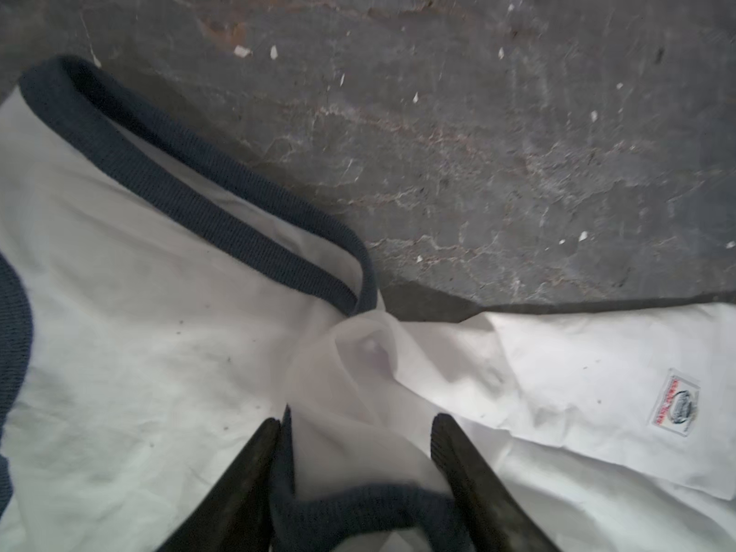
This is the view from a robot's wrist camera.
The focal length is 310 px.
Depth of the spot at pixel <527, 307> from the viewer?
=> I'd say 19.1 centimeters.
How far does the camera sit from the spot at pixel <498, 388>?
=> Estimated at 17.2 centimeters.
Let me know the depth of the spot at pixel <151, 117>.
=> The spot at pixel <151, 117> sits about 12.3 centimeters away.
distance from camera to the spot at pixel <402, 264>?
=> I'd estimate 16.7 centimeters.
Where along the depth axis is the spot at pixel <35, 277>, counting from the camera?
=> Estimated at 12.3 centimeters.
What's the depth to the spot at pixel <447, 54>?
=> Approximately 16.2 centimeters.
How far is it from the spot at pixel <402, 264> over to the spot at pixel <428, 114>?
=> About 7.6 centimeters apart.
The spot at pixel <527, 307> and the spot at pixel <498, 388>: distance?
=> approx 5.0 centimeters
